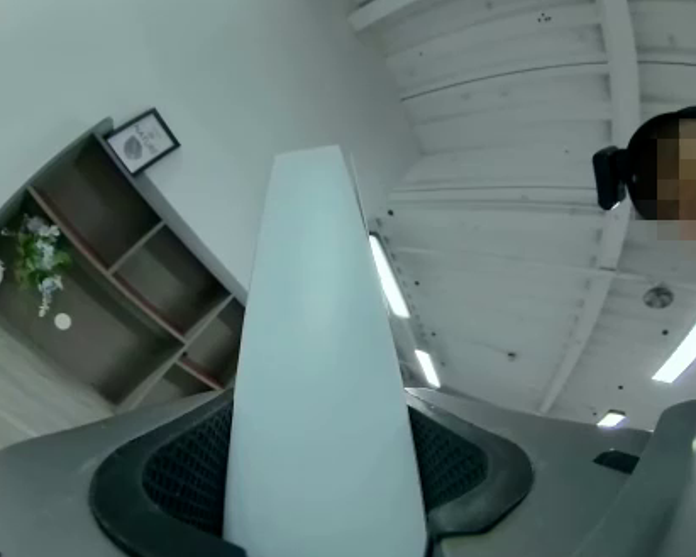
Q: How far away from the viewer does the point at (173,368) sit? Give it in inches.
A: 29.3 inches
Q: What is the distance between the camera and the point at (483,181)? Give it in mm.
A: 1638 millimeters
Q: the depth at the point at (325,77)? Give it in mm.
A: 995 millimeters
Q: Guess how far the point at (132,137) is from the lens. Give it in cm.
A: 50.9 centimeters
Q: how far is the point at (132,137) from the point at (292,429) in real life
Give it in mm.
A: 854 millimeters
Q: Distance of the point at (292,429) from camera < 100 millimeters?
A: Yes
